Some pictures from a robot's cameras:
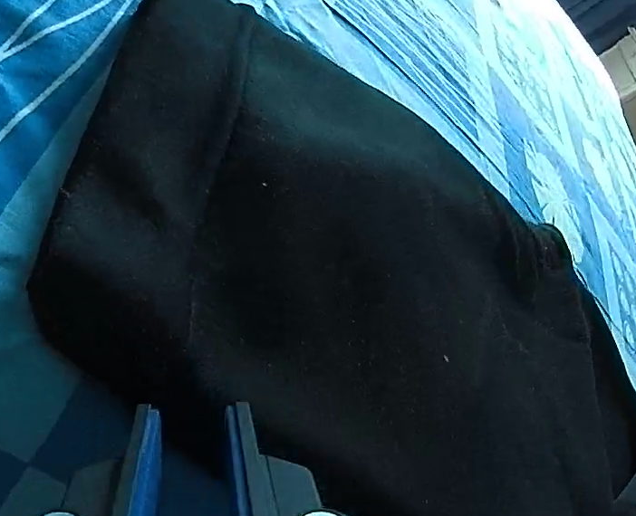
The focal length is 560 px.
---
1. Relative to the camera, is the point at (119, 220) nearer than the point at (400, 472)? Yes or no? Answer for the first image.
Yes
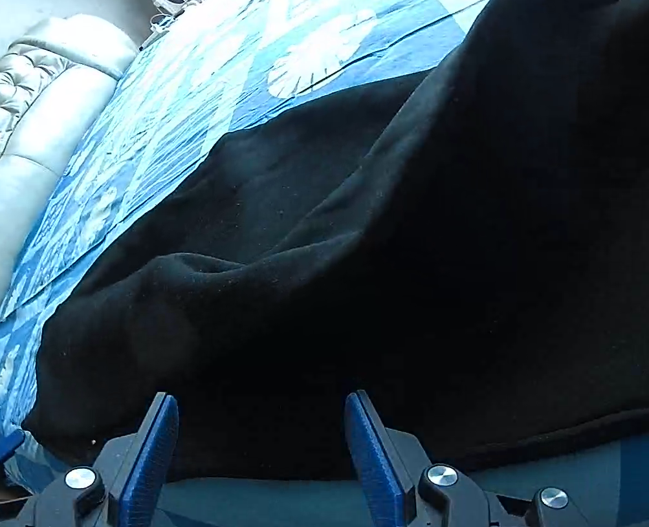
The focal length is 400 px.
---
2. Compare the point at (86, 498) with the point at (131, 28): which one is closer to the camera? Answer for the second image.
point at (86, 498)
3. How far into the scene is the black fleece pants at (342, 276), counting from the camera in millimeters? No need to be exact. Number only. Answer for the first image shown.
180
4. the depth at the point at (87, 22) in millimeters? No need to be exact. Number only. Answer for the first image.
177
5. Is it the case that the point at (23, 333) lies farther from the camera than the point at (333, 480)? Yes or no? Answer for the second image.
Yes
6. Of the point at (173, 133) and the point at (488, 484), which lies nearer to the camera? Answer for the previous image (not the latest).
point at (173, 133)
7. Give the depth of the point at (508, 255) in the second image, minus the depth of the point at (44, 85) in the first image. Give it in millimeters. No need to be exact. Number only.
-29
